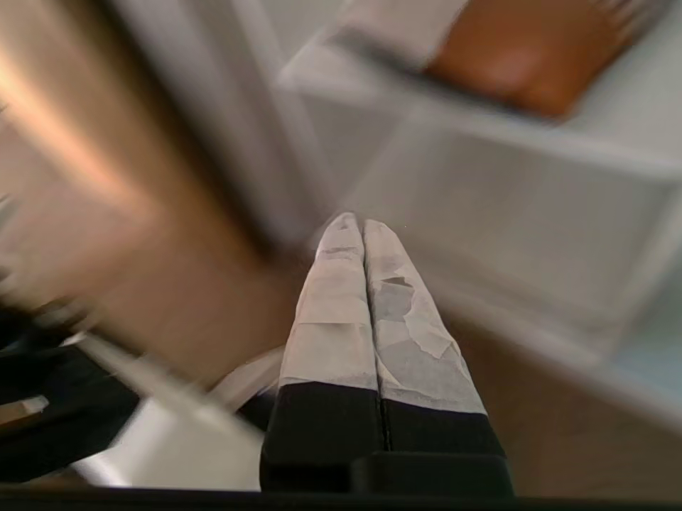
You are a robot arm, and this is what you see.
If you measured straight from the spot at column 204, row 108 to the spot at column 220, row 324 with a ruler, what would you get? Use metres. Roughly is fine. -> 0.64
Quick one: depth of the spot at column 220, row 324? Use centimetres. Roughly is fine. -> 127
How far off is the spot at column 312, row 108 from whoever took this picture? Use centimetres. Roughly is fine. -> 96
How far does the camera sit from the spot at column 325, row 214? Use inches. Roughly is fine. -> 45
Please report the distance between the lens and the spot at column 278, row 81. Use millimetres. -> 867
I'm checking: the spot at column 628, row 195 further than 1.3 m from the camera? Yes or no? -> no
